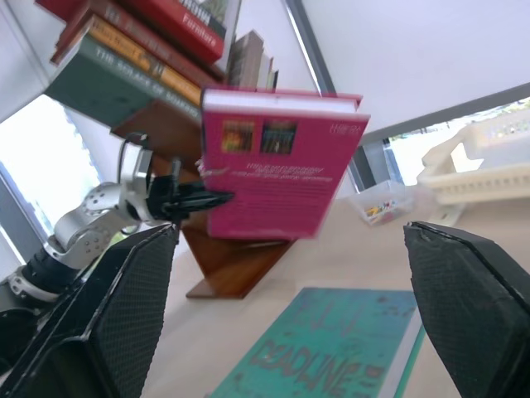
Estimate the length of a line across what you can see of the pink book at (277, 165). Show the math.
True size ~ 16.8 cm
Edge pixels: (202, 162), (346, 168)
Size in pixels = sqrt((346 - 202)**2 + (168 - 162)**2) = 144 px
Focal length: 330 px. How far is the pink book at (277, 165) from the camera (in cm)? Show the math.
Depth = focal length * true size / size in pixels = 330 * 16.8 / 144 = 38.5 cm
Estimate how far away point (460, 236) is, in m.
0.08
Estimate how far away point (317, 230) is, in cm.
48.1
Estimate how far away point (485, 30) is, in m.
0.64
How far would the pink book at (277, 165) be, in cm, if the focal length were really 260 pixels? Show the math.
Depth = focal length * true size / size in pixels = 260 * 16.8 / 144 = 30.3 cm
